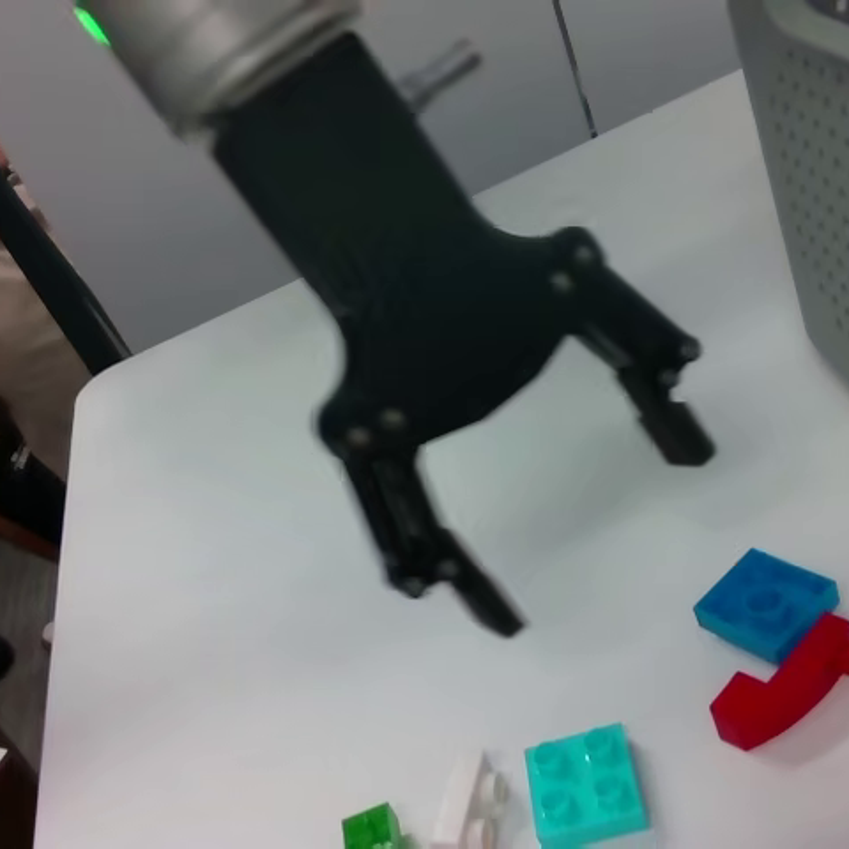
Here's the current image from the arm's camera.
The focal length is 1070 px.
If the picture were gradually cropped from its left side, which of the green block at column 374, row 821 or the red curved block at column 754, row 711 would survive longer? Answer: the red curved block
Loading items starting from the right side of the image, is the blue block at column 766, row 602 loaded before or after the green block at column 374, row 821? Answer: before
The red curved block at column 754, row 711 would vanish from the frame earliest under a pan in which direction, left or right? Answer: left
